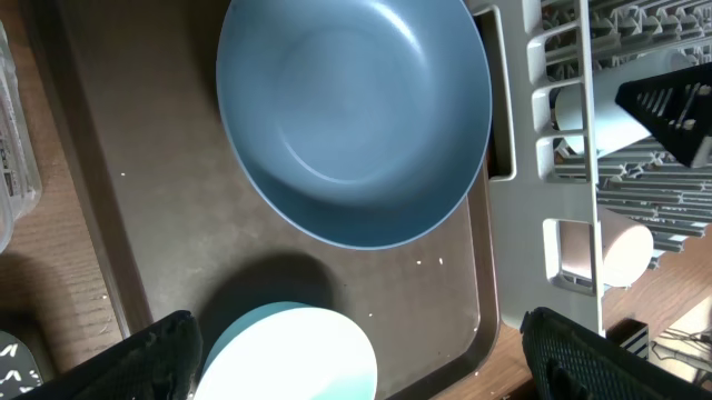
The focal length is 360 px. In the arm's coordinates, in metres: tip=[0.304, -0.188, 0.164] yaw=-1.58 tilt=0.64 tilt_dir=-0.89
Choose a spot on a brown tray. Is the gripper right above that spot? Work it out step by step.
Brown tray: pixel (196, 245)
Spot straight below the gripper: (231, 235)
Offset right in the image ~ -0.022 m
Offset up in the image ~ -0.005 m
Image right, in the arm's axes = (cos(yaw), sin(yaw)) = (cos(-1.58), sin(-1.58)) = (-0.009, -1.000)
Image up, in the arm's axes = (-sin(yaw), cos(yaw)) = (1.000, -0.009)
Move = offset right * image right + offset up * image up = -0.022 * (-0.009, -1.000) + (-0.005) * (1.000, -0.009) = (-0.005, 0.022) m
New position = tip + move = (0.304, -0.188) + (-0.005, 0.022) = (0.299, -0.166) m
Distance to move = sqrt((-0.005)**2 + 0.022**2) = 0.023 m
Lined up (within 0.02 m)? 0.023 >= 0.02, so no
